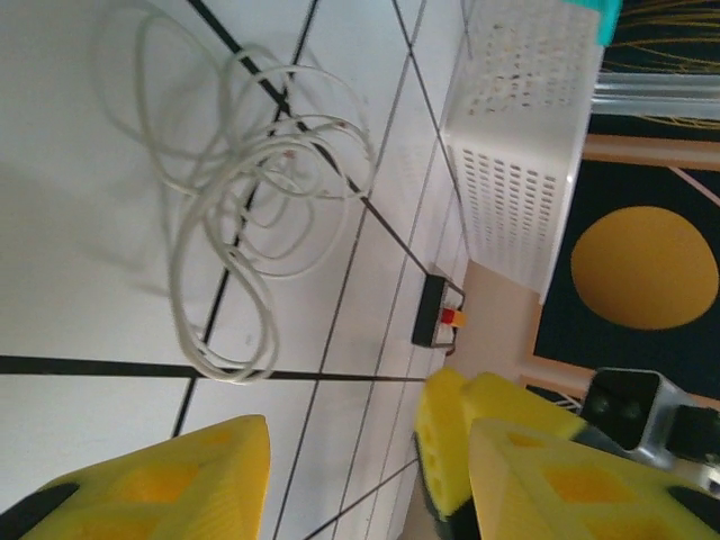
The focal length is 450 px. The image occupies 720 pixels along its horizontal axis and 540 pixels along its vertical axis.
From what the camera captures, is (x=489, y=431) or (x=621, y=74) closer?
(x=489, y=431)

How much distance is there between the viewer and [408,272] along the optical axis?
362 millimetres

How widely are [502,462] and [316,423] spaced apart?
19.2cm

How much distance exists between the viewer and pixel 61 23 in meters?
0.09

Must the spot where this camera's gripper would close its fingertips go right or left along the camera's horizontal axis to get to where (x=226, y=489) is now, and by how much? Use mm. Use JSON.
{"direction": "left", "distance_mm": 21}

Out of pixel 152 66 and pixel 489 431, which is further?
pixel 152 66

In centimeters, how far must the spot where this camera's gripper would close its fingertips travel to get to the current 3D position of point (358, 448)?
25.5

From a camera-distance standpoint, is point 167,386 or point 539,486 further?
point 167,386

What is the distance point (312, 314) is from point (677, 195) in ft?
2.08

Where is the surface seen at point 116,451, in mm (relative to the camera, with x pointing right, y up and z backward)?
(-68, -51, -124)

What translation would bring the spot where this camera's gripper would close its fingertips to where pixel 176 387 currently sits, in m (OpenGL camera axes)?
(-0.059, -0.002, -0.047)

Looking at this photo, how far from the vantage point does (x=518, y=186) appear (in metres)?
0.37

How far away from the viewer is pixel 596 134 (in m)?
0.68

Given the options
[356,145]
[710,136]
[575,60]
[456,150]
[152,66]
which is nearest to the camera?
[152,66]

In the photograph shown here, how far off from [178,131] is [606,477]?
125mm

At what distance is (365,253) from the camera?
0.27m

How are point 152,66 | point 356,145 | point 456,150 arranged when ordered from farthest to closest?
point 456,150
point 356,145
point 152,66

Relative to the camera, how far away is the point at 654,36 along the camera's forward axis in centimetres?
56.9

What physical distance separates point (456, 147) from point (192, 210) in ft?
0.99

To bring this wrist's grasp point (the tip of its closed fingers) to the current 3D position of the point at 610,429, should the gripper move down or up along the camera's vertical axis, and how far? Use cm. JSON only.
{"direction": "down", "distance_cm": 4.2}

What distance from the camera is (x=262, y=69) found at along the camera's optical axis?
0.490ft

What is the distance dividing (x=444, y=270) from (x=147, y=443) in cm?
39.0

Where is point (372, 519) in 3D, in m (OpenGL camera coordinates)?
(0.014, -0.230, -0.413)

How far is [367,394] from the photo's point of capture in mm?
324

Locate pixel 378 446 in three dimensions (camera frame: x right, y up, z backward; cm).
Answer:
(1.8, -14.8, -37.8)

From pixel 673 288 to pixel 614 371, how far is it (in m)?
0.47

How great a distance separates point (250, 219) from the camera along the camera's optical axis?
15.7cm
